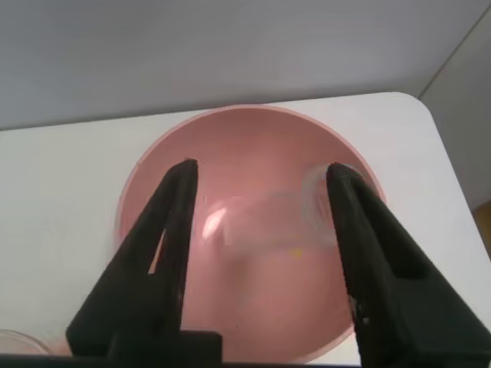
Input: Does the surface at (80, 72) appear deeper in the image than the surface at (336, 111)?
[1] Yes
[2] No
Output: [2] No
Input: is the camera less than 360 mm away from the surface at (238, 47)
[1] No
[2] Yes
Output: [2] Yes
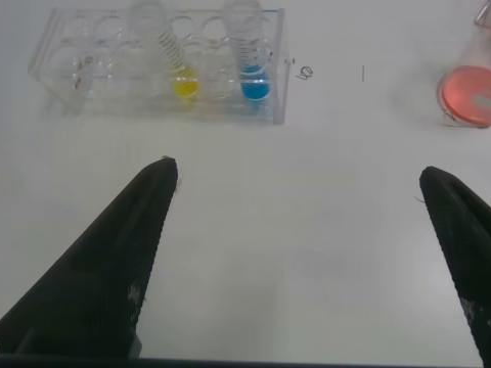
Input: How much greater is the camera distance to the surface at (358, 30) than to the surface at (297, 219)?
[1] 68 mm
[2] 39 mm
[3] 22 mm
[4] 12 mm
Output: [1] 68 mm
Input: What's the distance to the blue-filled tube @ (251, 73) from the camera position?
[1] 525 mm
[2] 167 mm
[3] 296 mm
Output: [3] 296 mm
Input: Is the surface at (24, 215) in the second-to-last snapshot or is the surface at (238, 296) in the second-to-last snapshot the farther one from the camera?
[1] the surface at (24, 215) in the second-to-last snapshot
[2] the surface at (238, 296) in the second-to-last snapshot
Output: [1] the surface at (24, 215) in the second-to-last snapshot
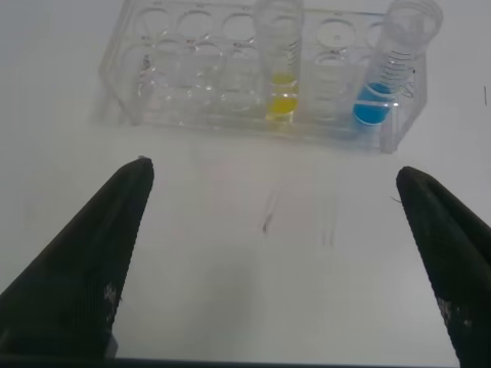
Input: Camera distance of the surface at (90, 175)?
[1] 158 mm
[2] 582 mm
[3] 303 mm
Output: [3] 303 mm
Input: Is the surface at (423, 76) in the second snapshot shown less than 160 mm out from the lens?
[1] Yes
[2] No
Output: [2] No
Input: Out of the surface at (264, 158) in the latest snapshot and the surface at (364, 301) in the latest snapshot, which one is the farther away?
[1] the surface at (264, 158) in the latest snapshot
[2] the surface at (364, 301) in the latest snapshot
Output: [1] the surface at (264, 158) in the latest snapshot
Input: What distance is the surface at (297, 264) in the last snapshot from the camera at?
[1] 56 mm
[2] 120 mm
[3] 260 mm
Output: [3] 260 mm
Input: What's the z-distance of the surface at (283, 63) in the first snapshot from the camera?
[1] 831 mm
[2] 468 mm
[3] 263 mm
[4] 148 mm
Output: [3] 263 mm
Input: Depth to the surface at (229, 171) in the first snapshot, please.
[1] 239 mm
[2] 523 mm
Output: [1] 239 mm
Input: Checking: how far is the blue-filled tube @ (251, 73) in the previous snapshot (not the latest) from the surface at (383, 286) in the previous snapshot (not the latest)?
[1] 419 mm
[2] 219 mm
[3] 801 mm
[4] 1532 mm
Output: [2] 219 mm
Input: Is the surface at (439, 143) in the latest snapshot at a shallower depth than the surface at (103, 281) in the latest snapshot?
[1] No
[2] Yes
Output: [1] No
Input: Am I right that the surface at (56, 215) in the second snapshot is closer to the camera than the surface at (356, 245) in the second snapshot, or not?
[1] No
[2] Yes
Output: [1] No
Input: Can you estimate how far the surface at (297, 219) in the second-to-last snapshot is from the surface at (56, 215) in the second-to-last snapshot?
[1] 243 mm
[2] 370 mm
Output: [1] 243 mm
